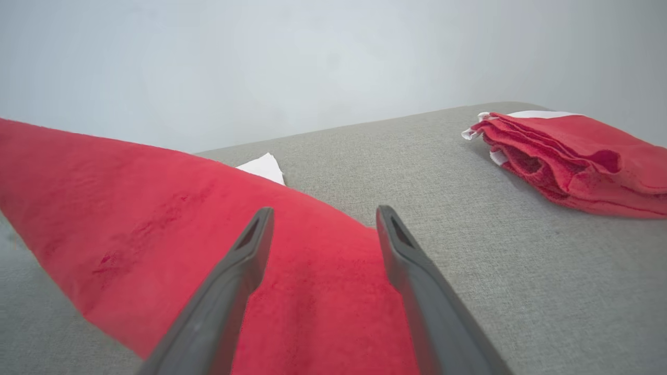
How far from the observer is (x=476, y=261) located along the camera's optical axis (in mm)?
179

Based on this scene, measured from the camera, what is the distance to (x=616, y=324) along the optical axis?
13.3cm

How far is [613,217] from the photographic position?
7.43 inches

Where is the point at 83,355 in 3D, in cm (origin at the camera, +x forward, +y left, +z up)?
(17.1, 18.6, -12.4)

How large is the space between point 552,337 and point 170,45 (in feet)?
2.36

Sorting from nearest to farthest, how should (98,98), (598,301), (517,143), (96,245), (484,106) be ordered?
(598,301) < (96,245) < (517,143) < (484,106) < (98,98)

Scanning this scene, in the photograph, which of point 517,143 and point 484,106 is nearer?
point 517,143

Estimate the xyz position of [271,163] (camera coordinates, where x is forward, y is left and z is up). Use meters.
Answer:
(0.337, 0.080, 0.031)

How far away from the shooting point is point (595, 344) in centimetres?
12.8

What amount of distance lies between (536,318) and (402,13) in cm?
55.1

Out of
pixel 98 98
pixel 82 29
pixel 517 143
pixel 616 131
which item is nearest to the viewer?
pixel 517 143

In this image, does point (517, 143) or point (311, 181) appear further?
point (311, 181)

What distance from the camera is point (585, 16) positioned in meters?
0.50

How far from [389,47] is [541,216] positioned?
45.9 cm

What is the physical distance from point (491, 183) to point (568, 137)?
0.07m

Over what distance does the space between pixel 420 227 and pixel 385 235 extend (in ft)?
0.43

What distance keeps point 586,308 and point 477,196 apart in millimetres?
113

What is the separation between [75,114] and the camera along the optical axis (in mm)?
606

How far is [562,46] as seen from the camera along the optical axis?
52.4 centimetres

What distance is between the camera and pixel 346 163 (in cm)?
31.5

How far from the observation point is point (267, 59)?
1.810 ft

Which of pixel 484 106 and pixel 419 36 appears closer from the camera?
pixel 484 106

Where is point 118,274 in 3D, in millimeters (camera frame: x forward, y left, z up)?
(174, 152, -61)
